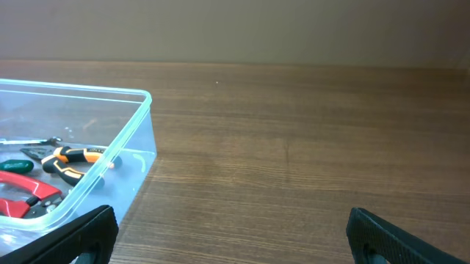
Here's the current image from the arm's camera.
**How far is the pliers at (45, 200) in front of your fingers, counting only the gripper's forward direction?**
135 millimetres

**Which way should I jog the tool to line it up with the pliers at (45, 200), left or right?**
left

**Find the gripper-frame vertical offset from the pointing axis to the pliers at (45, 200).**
down: 110 millimetres

